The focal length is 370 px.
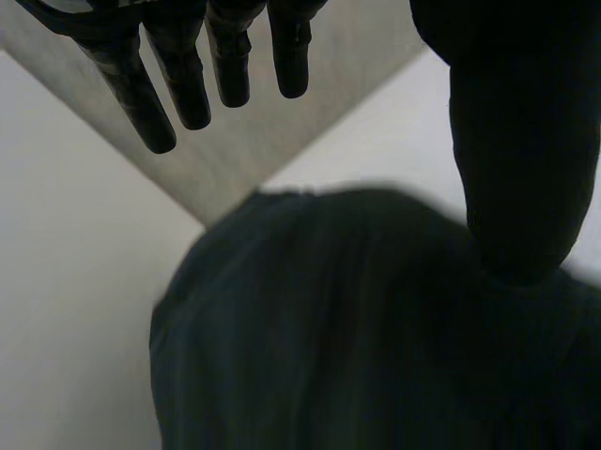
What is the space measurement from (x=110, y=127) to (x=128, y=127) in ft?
0.086

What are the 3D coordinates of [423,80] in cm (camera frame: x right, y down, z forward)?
(16.4, -19.8, 48.9)

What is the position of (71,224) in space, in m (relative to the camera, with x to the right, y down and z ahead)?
(-0.259, -0.004, 0.412)

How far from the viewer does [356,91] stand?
0.581 meters

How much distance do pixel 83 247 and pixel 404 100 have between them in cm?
43.0

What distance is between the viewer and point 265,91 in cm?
56.5

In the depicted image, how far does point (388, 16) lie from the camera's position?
1.757ft

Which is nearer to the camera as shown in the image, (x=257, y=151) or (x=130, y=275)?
(x=130, y=275)

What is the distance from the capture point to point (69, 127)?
1.668 feet

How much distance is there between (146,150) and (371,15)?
0.398m

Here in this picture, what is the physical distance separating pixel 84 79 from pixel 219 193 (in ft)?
0.839

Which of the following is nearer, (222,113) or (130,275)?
(130,275)

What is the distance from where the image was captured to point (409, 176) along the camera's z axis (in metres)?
0.351

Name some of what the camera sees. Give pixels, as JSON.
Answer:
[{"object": "shorts", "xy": [357, 328]}]

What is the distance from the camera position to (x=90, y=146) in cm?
52.0

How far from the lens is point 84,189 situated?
0.460m

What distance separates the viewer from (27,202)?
0.385m

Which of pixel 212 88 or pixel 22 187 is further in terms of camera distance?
pixel 212 88
